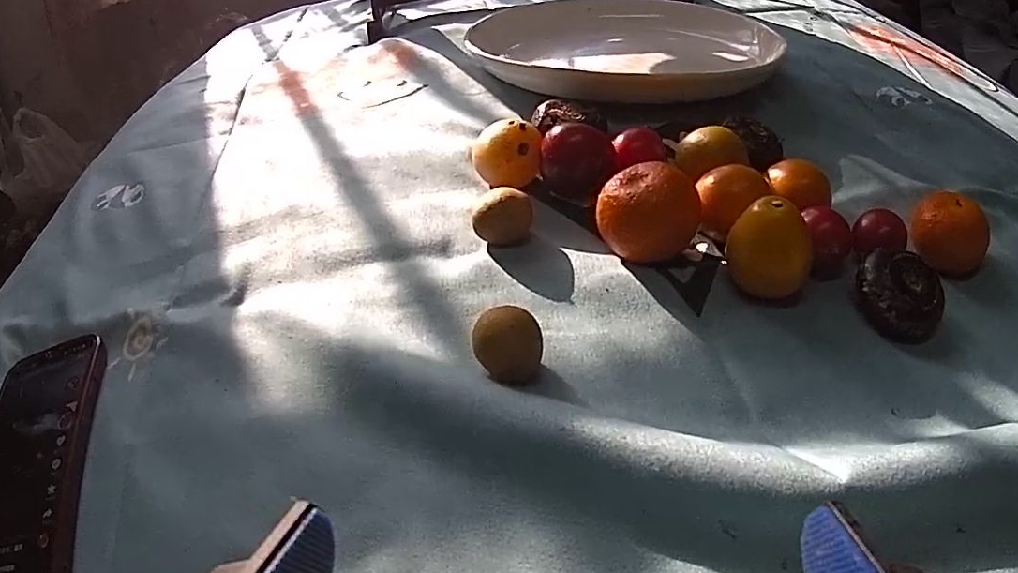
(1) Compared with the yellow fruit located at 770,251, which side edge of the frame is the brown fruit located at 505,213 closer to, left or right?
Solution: left
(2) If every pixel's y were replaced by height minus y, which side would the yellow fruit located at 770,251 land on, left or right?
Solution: right
